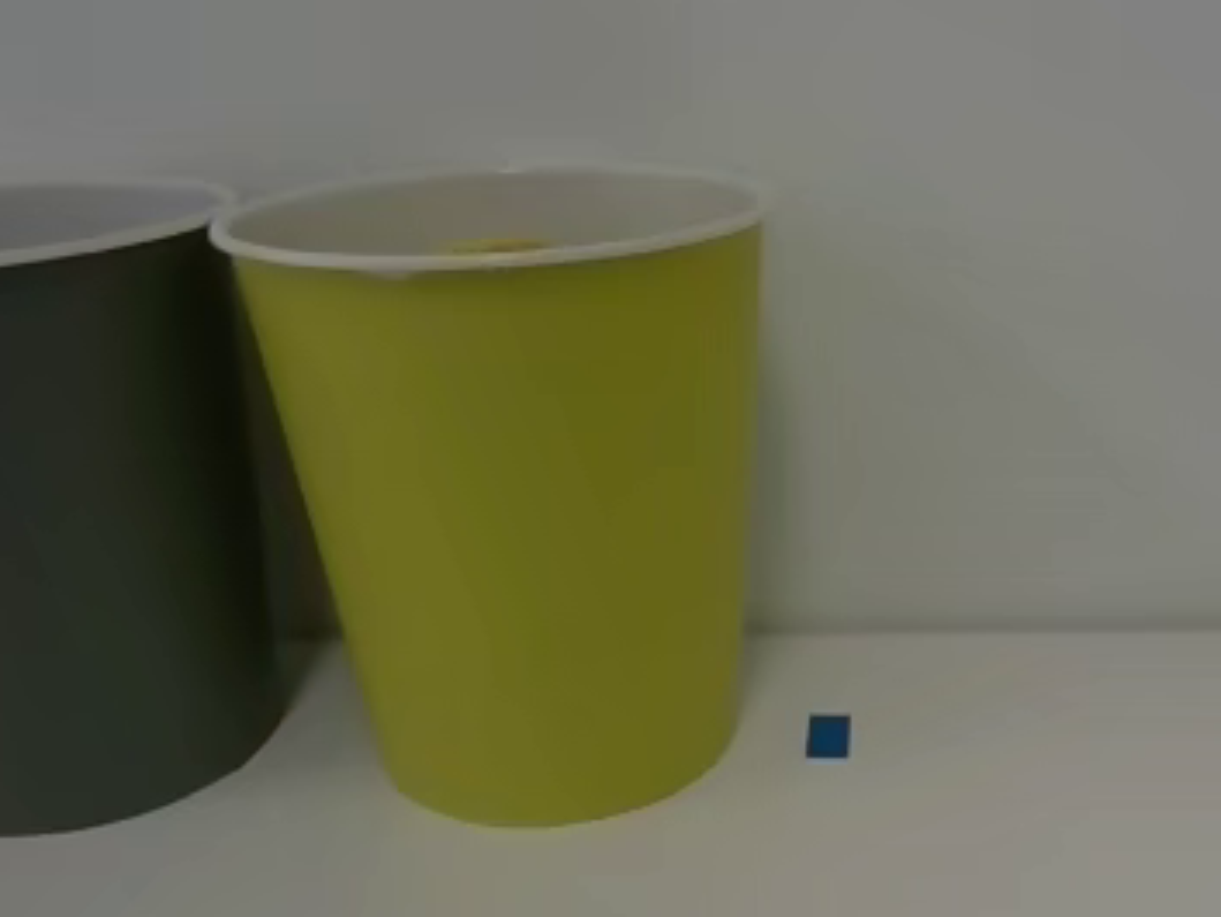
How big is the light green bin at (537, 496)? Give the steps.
True size ~ 28.3 cm
Edges: (489, 174), (489, 825)
Size in pixels = 825 - 174 = 651 px
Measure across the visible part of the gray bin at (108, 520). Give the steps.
True size ~ 27.2 cm
Edges: (134, 185), (134, 814)
Size in pixels = 814 - 185 = 629 px
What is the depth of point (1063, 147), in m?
0.598
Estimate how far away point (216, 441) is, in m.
0.535
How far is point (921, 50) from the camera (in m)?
0.580
